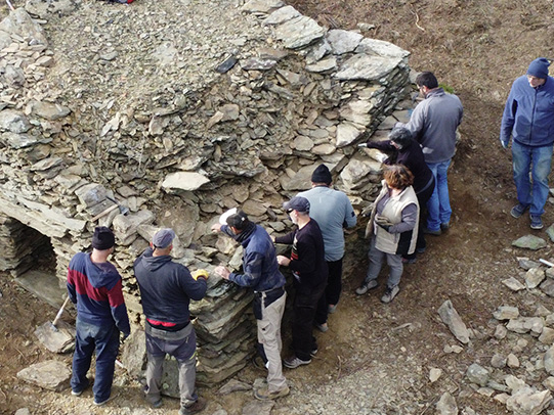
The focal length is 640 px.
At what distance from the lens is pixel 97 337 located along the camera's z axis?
18.6 ft

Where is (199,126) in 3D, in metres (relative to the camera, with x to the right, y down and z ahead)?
(-0.86, -0.90, 7.01)

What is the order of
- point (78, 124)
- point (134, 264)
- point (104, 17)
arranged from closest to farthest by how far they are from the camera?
point (134, 264), point (78, 124), point (104, 17)

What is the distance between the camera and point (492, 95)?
940 cm

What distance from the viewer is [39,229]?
6605 millimetres

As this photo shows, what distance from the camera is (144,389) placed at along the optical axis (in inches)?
244

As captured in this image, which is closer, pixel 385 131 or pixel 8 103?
pixel 8 103

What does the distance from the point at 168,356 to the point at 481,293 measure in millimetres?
3478

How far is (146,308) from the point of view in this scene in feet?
18.1

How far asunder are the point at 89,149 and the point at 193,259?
66.9 inches

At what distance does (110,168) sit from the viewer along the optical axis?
6726 millimetres

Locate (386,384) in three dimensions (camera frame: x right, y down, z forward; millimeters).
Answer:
(1061, 1728, 6302)

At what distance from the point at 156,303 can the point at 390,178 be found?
2.56m

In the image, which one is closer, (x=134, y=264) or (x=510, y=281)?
(x=134, y=264)

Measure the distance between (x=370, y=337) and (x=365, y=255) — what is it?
1141mm

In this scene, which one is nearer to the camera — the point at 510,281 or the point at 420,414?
the point at 420,414

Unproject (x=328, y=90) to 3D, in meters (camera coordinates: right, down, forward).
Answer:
(0.63, -1.45, 7.91)

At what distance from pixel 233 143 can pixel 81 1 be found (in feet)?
10.2

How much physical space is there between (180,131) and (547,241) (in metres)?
4.45

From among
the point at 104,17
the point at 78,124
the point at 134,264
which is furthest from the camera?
the point at 104,17

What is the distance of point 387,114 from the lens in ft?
26.6

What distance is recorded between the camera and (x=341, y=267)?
6.51 metres

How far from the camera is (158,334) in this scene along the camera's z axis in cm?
561
